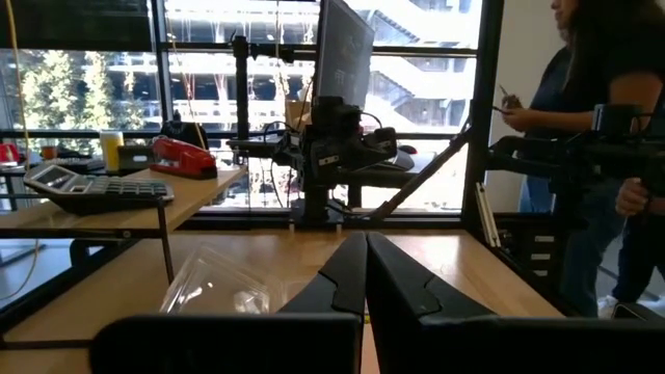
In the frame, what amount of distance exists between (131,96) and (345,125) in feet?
10.455

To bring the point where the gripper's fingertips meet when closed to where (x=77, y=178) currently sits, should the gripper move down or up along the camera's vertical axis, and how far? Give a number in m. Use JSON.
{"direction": "up", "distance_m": 0.035}

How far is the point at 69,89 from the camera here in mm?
2986

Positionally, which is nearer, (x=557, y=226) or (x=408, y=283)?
(x=408, y=283)

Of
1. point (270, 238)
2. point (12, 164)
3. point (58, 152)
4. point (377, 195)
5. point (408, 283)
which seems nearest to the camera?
point (408, 283)

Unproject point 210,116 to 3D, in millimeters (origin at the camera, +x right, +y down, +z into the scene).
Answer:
(-1206, -712, 3233)

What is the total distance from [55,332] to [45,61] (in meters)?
3.603

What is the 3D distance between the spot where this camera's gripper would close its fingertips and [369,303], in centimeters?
2.0

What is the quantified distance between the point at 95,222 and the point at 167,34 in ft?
10.910

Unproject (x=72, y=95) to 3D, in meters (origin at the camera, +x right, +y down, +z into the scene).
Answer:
(-2.371, -0.861, 2.995)

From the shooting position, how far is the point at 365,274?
3.01 inches

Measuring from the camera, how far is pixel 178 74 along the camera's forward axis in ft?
10.267

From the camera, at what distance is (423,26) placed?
10.740 feet

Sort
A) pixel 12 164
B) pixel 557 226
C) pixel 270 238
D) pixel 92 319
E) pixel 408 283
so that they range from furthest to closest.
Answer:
pixel 12 164, pixel 557 226, pixel 270 238, pixel 92 319, pixel 408 283

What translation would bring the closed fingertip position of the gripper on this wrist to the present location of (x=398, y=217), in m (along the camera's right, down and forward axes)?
(0.146, 0.048, 0.725)

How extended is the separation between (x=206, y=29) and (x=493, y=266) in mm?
3329

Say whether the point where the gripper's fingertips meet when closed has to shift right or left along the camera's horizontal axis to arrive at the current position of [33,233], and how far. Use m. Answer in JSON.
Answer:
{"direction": "left", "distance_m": 0.313}

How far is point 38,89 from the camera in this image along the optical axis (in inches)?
116.50

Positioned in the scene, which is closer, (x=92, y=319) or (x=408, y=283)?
(x=408, y=283)

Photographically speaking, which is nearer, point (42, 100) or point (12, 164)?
point (12, 164)

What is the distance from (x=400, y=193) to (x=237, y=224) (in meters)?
0.401

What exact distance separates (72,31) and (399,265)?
12.890 feet

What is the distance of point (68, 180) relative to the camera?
0.413 meters

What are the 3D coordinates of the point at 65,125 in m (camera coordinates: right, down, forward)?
(-2.441, -0.593, 3.013)

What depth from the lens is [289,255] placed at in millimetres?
648

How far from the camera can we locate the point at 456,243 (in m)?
0.725

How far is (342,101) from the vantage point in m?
0.683
